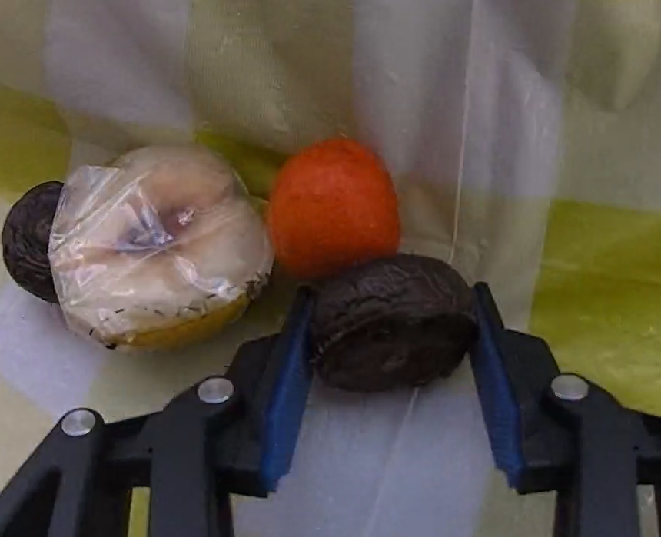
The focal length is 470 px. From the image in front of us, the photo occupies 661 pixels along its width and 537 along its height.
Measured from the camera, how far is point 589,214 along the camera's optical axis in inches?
4.20

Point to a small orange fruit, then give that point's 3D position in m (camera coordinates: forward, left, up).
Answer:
[336, 205], at (0.107, -0.001, 0.014)

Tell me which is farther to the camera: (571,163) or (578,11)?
(571,163)

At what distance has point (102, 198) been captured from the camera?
12.1 centimetres

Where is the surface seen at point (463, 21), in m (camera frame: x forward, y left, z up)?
(0.096, -0.030, 0.057)

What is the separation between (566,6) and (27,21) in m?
0.17

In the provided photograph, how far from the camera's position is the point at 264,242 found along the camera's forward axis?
0.12m

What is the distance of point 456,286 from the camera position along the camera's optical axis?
99mm

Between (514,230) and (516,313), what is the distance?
0.02 m

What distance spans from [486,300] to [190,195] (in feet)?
0.27

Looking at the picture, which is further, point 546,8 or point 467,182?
point 467,182

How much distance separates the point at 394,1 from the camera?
9.5 cm

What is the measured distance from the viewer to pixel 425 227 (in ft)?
0.42

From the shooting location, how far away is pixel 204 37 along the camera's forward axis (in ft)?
0.39

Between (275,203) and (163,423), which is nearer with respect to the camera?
(163,423)

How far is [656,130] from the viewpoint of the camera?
0.09 m

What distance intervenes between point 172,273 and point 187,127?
5.1 cm

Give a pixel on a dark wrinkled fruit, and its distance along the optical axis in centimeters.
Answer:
(393, 332), 9.7 centimeters

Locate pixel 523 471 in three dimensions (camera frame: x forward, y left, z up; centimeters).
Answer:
(6.6, -2.9, -3.4)
